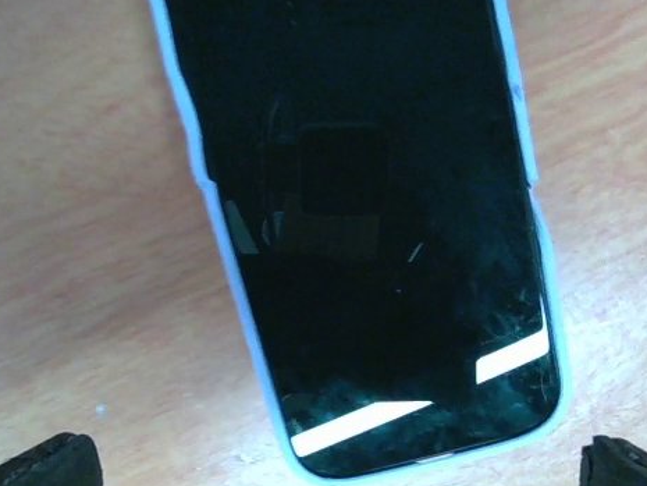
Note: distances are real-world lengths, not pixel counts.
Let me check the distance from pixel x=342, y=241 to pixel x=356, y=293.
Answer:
13 millimetres.
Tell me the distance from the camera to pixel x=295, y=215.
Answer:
130 millimetres.
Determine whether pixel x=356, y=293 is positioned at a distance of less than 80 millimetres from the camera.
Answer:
No.
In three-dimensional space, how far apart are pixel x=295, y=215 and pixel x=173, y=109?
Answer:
40 millimetres.
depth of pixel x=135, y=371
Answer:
142 millimetres.
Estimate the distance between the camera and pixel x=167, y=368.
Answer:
142 millimetres.
